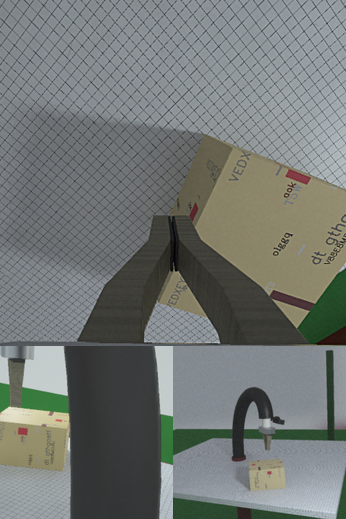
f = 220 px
In this image, is pixel [269, 126] over 500 mm away from the camera? Write 1 for yes and 0 for no.

0

What distance is the box @ [268, 225] from the camera at in millimeters?

185 mm

Please report the distance between the lens and pixel [117, 267]. Answer in millimeters.

297 mm

How far from the camera would you say pixel [241, 165] is in millimeters?

168 mm

Quick one: pixel [111, 186] nearer the lens than pixel [118, 33]? Write 1 for yes and 0 for no.

0

Compute the depth of pixel [112, 82] in camera coordinates. Answer in millimeters.

231 mm

From the camera, how far is pixel [220, 113] in millimeters?

250 mm

